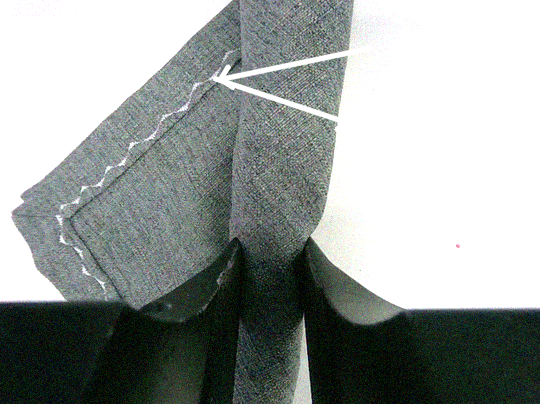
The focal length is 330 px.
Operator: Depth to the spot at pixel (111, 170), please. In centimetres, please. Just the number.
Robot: 17.6
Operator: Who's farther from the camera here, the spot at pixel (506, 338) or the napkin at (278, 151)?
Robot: napkin at (278, 151)
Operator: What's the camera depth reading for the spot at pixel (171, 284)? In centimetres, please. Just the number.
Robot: 16.9
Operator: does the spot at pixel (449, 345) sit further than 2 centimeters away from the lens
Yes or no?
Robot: Yes.
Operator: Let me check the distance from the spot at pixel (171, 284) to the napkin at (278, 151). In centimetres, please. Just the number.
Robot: 9.3
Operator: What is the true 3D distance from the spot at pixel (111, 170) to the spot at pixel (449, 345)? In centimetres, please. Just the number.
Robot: 17.9
